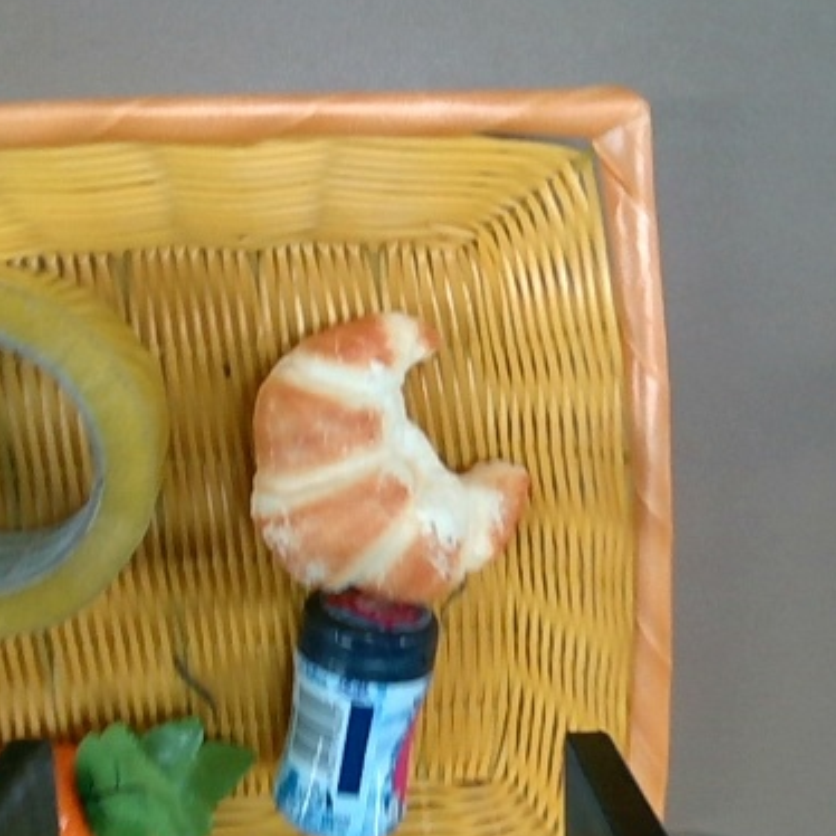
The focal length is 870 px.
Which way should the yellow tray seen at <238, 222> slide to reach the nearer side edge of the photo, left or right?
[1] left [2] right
1
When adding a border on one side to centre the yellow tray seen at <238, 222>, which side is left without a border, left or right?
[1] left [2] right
2
